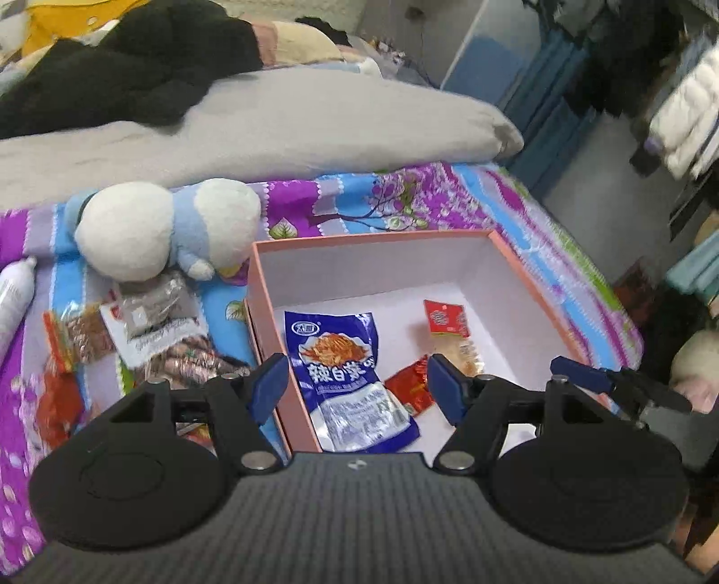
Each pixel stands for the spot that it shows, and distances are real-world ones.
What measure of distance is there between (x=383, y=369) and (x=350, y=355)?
0.050m

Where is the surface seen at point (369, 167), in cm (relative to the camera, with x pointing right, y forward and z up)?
(1.9, 59.0, 20.9)

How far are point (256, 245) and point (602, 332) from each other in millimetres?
698

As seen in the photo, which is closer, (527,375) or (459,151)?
(527,375)

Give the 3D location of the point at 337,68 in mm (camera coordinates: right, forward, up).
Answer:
(-63, 864, 643)

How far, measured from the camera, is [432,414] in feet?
1.209

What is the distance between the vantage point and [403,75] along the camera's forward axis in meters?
1.050

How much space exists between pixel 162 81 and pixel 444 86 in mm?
1612

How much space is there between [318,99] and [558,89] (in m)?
1.956

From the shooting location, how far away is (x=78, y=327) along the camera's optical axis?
271 millimetres

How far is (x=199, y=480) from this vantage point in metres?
0.049

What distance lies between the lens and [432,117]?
0.774 meters

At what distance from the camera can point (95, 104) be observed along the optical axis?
384 millimetres

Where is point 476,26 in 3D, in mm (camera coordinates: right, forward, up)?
(630, 1334, 1374)

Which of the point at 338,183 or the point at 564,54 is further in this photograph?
the point at 564,54

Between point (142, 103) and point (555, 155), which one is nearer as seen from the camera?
point (142, 103)

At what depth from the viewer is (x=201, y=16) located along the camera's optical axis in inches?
19.70

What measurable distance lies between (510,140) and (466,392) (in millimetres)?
1087

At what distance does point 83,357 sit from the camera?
0.261 metres

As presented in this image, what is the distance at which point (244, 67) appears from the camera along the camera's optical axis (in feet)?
2.060

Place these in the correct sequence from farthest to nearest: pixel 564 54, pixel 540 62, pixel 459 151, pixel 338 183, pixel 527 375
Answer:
pixel 540 62 → pixel 564 54 → pixel 459 151 → pixel 338 183 → pixel 527 375

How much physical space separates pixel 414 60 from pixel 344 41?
0.857 m

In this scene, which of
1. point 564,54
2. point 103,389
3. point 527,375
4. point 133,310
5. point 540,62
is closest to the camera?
point 103,389
